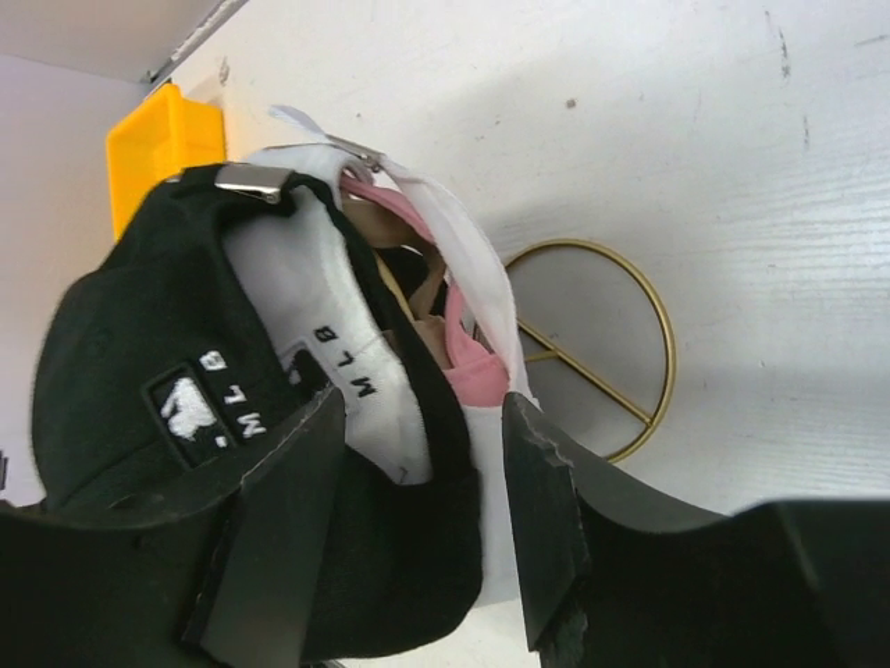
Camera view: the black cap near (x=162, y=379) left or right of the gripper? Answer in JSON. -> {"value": "left"}
